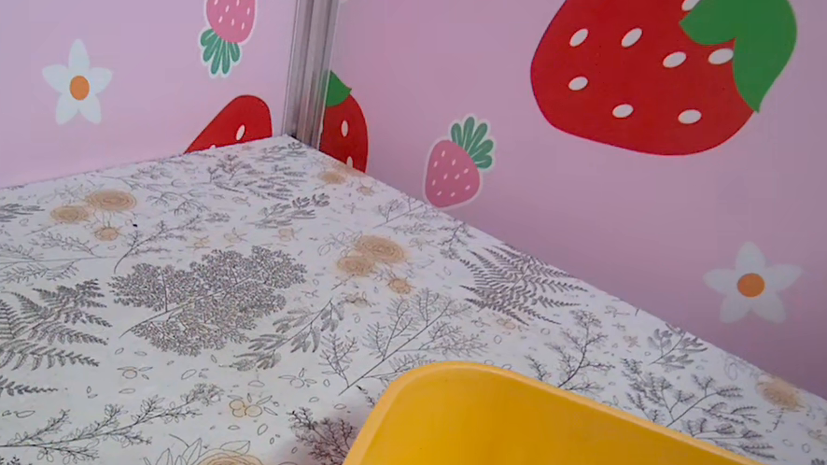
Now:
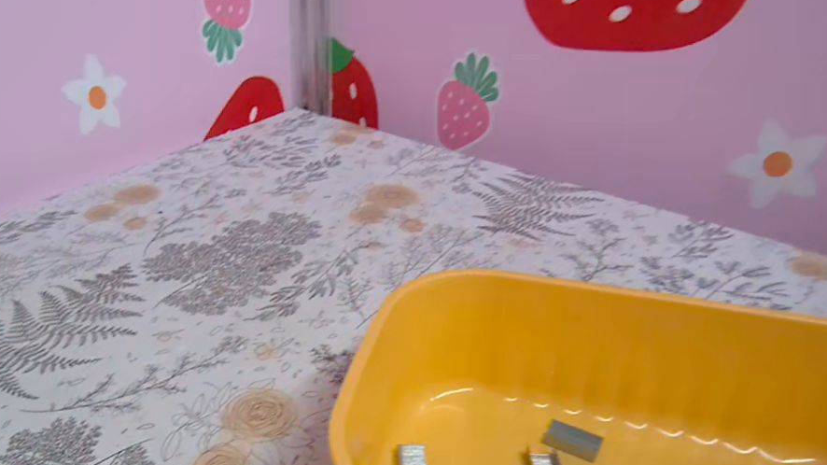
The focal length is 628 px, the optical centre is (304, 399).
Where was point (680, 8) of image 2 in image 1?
[682, 118]
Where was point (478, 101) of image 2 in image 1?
[470, 165]
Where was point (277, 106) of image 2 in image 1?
[266, 130]
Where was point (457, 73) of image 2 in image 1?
[453, 133]
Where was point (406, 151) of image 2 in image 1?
[395, 203]
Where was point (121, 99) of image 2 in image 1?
[105, 94]
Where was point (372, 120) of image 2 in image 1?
[361, 163]
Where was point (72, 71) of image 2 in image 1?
[54, 55]
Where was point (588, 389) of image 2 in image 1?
out of view
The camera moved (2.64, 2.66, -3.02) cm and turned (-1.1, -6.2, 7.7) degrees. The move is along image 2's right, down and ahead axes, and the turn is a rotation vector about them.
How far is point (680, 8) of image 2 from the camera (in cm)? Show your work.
Match in image 1: (682, 118)
Lens distortion: small, but non-square pixels can throw off triangulation
Estimated depth ~ 48.9 cm
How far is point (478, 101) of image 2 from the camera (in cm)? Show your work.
Match in image 1: (470, 165)
Lens distortion: small, but non-square pixels can throw off triangulation
Estimated depth ~ 64.0 cm
